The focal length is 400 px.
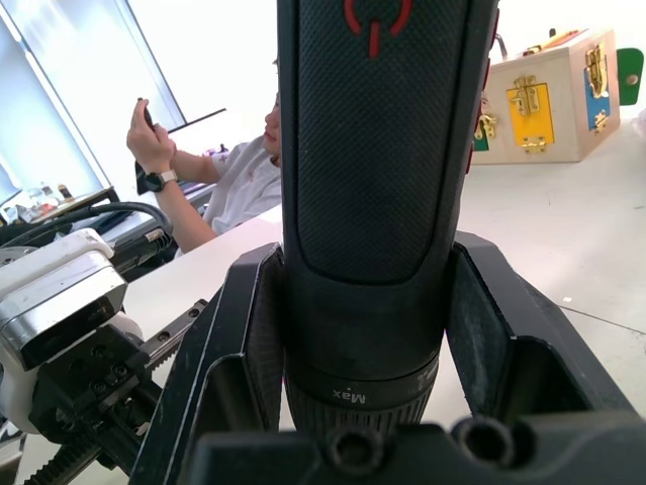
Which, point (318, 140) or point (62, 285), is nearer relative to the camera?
point (318, 140)

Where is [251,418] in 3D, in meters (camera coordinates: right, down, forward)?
(-0.012, 0.029, 0.065)

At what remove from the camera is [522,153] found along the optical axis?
0.51m

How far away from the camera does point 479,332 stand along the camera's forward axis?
0.07m

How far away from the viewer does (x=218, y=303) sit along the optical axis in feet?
0.23

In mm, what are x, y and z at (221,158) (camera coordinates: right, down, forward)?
(-288, -240, 1122)

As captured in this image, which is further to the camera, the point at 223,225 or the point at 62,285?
the point at 223,225

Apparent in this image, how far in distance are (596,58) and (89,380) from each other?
56.4cm

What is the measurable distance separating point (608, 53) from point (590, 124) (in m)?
0.08

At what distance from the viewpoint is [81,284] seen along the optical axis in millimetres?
133

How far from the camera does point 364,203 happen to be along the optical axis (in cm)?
6.6

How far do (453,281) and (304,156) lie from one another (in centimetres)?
4.0

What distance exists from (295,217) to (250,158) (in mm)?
1025

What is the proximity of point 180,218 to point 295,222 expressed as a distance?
0.86 m

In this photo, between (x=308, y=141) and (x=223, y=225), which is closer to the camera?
(x=308, y=141)

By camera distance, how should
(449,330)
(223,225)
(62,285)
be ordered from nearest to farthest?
(449,330)
(62,285)
(223,225)

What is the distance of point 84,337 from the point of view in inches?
6.61

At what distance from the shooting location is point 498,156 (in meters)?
0.53

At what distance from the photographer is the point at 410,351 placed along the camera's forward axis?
0.08m

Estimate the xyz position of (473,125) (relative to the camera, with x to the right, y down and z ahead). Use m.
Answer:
(0.025, -0.019, 0.065)

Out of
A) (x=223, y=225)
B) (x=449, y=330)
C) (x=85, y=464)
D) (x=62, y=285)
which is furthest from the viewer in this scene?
(x=223, y=225)

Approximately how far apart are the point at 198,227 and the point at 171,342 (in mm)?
718

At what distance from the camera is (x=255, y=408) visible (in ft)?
0.21
